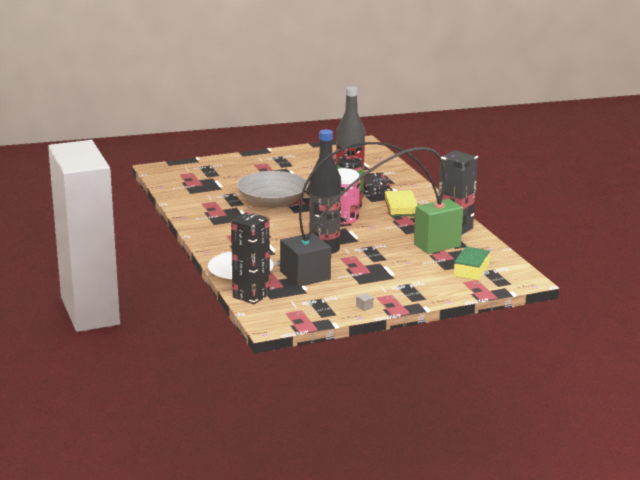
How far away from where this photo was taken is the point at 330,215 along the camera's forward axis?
3.03m

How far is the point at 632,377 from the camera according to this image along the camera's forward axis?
4199mm

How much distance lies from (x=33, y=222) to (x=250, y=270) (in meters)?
2.71

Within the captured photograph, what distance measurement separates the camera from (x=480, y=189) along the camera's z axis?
5668 millimetres

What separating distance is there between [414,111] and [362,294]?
12.787 ft

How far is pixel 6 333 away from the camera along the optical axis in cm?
442.7

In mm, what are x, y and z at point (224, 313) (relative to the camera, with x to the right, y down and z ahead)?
(-345, 265, 4578)

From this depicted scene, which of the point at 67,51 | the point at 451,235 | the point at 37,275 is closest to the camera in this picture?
the point at 451,235

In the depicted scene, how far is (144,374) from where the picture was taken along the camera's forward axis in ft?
13.73

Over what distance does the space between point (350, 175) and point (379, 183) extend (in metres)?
0.23

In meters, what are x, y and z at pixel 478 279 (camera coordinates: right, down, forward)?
(0.368, 0.092, 2.948)

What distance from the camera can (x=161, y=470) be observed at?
369.4cm

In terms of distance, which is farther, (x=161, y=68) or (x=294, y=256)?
(x=161, y=68)

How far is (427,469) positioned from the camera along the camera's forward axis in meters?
3.71

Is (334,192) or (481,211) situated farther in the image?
(481,211)

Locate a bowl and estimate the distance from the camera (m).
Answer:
[272,188], 3.413 m

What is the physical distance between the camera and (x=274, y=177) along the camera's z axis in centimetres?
342.4

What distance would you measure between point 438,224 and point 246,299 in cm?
52.9
